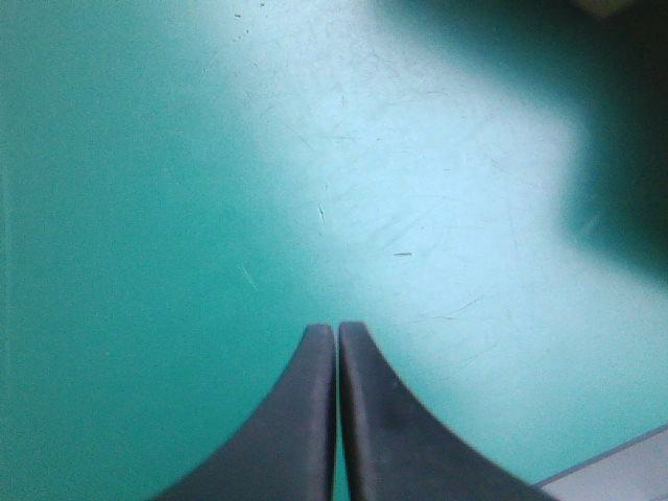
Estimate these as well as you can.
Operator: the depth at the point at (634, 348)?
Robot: 0.253 metres
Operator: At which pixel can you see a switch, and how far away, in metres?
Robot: not in the image
